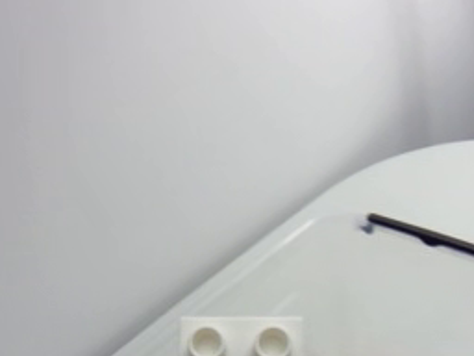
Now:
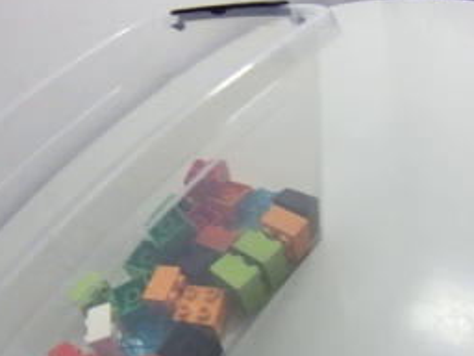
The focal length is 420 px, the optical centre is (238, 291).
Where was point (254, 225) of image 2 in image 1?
out of view
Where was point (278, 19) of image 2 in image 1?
out of view
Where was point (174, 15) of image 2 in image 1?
[370, 221]
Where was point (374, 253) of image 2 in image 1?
out of view
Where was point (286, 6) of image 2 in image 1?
out of view
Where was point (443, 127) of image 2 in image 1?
out of view
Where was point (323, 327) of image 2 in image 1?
out of view
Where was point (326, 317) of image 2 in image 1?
out of view
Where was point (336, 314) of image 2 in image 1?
out of view
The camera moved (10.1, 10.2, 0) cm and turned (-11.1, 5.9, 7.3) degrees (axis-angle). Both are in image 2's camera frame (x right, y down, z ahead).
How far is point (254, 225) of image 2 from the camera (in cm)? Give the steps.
In image 1: out of view, so can't triangulate
Depth: about 24.8 cm
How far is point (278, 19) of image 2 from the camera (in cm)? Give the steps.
In image 1: out of view, so can't triangulate
Depth: about 23.0 cm
